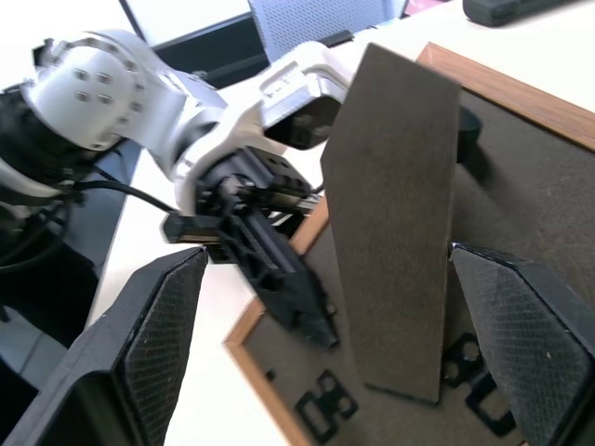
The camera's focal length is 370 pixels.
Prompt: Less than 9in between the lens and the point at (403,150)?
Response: yes

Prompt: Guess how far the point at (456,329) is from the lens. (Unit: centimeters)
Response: From the viewpoint of this photo, the point at (456,329) is 12.3cm away.

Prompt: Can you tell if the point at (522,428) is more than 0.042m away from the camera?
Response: yes

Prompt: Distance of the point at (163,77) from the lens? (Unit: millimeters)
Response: The distance from the camera to the point at (163,77) is 210mm.

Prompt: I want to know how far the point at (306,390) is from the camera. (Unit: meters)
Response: In camera coordinates, the point at (306,390) has a depth of 0.150m.

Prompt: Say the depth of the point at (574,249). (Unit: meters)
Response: The distance from the camera to the point at (574,249) is 0.115m.

